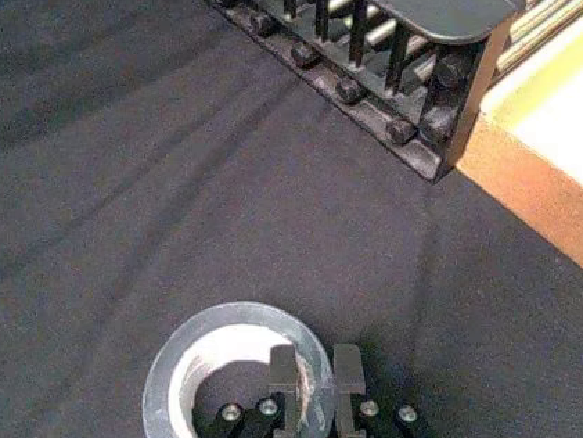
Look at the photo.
distance camera point (247, 359)
In millimeters, please.
approx. 194 mm
Point (43, 38) — depth, in millimeters?
approx. 294 mm
Which has more distance from the camera: point (353, 38) or point (173, 341)?
point (353, 38)
Report the depth value at point (227, 33). In millimeters, please.
approx. 290 mm
Depth reading at point (573, 117), in millimeters?
approx. 250 mm
